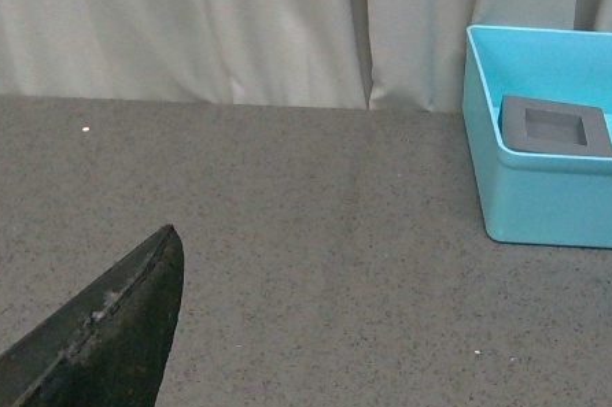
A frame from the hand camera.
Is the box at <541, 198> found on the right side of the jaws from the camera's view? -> Yep.
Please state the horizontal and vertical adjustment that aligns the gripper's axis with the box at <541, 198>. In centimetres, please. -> Right by 13.8 centimeters, down by 18.9 centimeters.
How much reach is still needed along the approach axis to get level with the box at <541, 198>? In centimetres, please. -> 27.0 centimeters.
